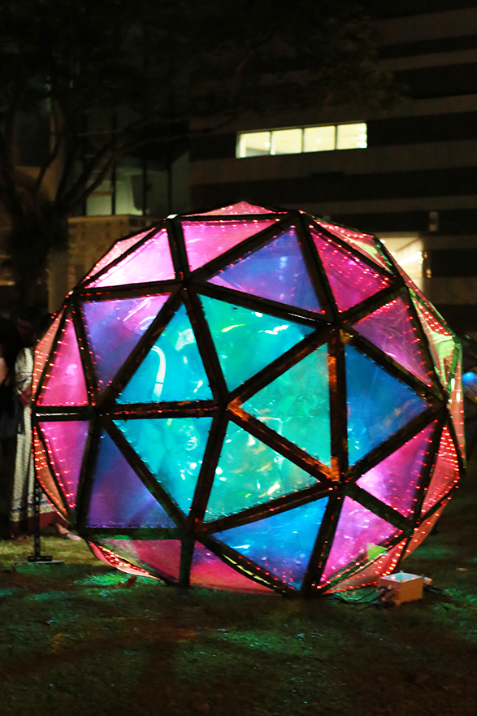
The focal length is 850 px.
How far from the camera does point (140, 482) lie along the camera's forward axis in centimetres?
493

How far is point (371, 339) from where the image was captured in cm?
496

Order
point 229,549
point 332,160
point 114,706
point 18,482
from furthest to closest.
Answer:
1. point 332,160
2. point 18,482
3. point 229,549
4. point 114,706

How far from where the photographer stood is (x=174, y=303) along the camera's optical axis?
4890mm

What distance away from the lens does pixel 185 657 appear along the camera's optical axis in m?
4.13

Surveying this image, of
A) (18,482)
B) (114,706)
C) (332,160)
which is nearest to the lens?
(114,706)

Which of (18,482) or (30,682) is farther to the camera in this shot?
(18,482)

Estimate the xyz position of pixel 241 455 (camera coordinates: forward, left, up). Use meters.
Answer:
(4.74, -0.02, -0.55)

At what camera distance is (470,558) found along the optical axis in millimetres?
6335

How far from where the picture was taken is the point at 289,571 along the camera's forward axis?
4.94 m

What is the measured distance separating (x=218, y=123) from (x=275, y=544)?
23.9 m

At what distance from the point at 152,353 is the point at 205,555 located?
3.97 feet

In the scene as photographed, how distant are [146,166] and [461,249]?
13628 mm

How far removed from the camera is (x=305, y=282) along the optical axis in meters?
4.96

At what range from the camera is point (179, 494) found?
4.83 m

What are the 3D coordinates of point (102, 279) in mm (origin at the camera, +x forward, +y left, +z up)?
(5460, 873, 508)

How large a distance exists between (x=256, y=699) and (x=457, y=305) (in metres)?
23.0

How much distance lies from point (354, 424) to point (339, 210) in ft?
73.8

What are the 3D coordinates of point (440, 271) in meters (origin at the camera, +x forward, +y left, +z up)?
(25.63, -6.11, 2.61)

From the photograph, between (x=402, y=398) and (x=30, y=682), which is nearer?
(x=30, y=682)

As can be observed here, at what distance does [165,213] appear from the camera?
32.9 m

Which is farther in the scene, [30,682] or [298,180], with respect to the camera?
[298,180]

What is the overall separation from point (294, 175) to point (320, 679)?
80.2 ft
